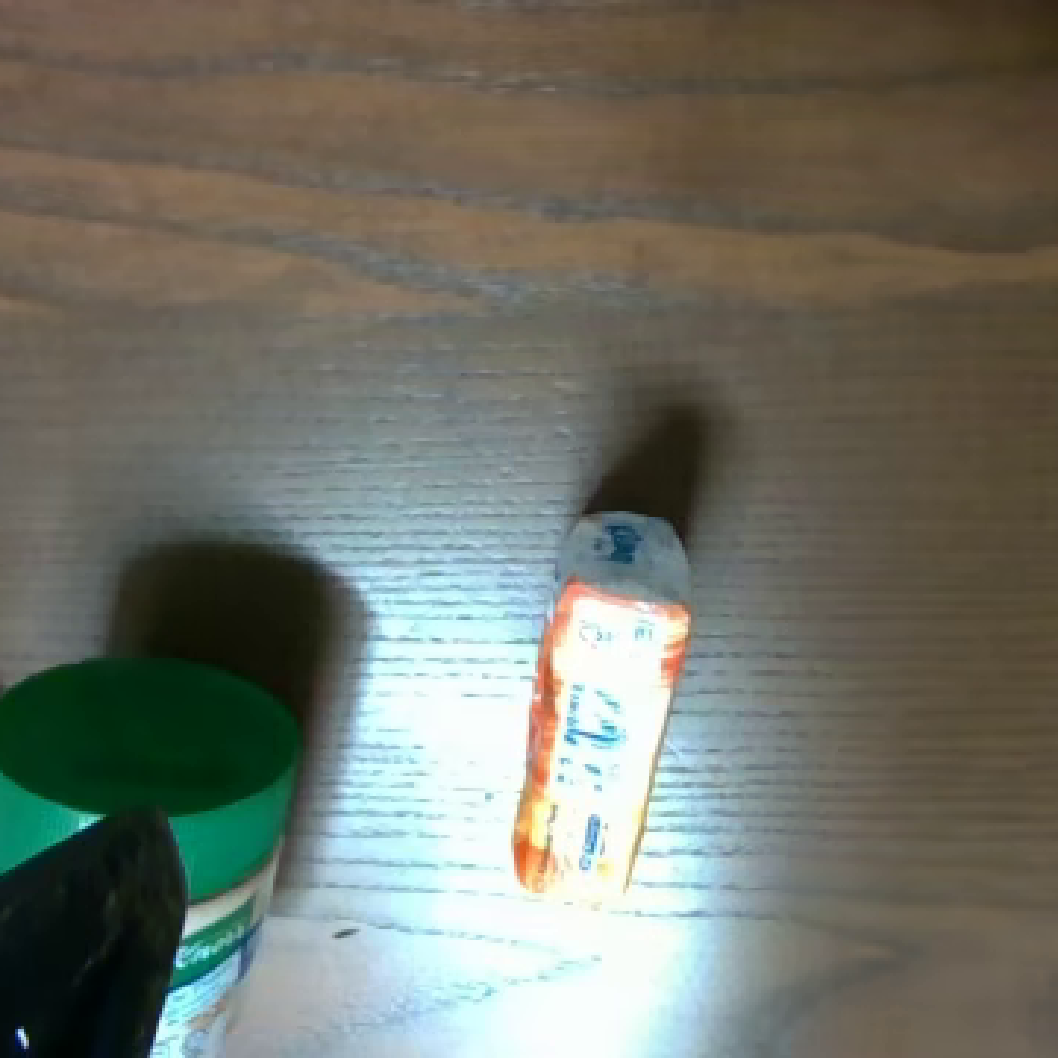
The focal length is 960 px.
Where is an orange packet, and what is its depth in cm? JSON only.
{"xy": [612, 648], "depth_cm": 18.7}
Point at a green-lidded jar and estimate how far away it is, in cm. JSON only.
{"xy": [110, 736], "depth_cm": 20.8}
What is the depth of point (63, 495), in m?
0.23
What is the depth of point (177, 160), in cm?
21.3
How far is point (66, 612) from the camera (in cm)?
24.4
